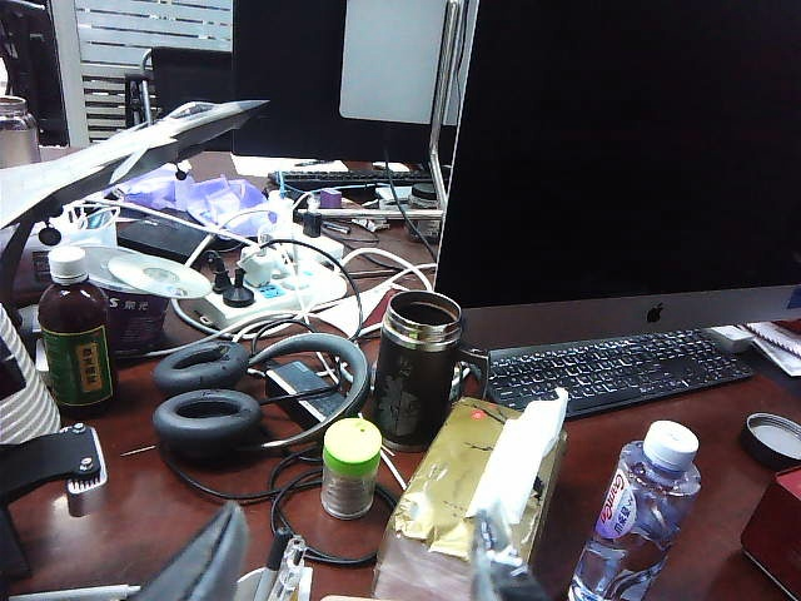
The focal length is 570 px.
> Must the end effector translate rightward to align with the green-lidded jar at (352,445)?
no
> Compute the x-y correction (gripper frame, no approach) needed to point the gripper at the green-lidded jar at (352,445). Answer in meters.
left: 0.045 meters, down: 0.285 meters
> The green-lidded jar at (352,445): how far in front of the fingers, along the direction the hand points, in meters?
0.292 meters
